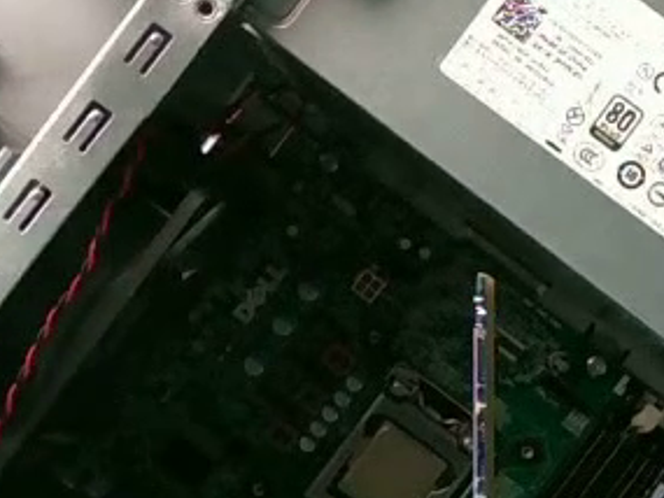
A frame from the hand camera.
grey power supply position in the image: column 618, row 112
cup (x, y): no cup visible
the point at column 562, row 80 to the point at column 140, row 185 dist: 10.4 centimetres
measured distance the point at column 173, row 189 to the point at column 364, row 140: 14.8 centimetres
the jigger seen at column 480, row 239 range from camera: not visible
